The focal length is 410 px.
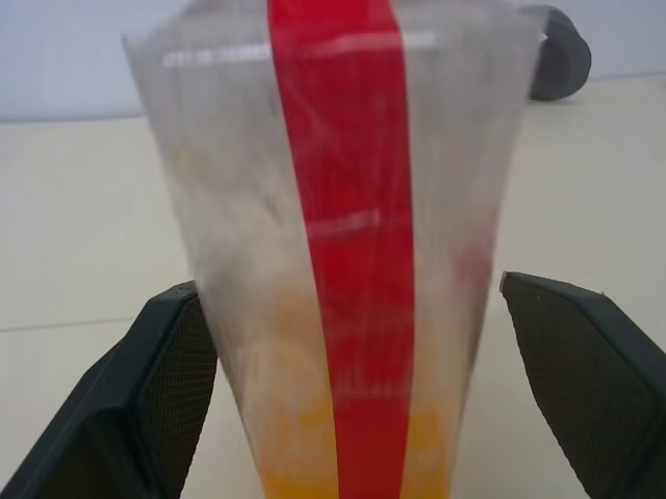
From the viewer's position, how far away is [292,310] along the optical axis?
0.065 metres

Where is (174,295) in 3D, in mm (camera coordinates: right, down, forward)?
(-29, 8, 76)

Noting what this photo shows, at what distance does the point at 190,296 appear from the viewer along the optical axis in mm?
75

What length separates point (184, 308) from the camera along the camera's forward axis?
73 millimetres

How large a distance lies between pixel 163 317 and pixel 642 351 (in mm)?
76

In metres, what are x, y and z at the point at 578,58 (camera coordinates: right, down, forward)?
(0.249, -0.197, 0.414)

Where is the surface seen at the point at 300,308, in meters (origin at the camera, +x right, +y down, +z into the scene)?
(-0.005, 0.009, 0.064)

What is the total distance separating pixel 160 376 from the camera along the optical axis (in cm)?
6.3

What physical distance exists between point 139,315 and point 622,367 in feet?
0.257

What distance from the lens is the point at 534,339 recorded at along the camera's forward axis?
0.086 m

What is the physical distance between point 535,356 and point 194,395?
0.068 m

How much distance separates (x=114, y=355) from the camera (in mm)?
63

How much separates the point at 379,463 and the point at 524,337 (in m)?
0.043

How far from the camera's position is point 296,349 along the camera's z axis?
0.215 feet

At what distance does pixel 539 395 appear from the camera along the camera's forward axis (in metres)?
0.080

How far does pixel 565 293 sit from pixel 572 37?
1.437 feet

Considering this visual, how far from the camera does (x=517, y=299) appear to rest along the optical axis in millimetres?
91

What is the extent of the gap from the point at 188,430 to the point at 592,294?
78mm

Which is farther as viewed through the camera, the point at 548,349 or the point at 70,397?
the point at 548,349
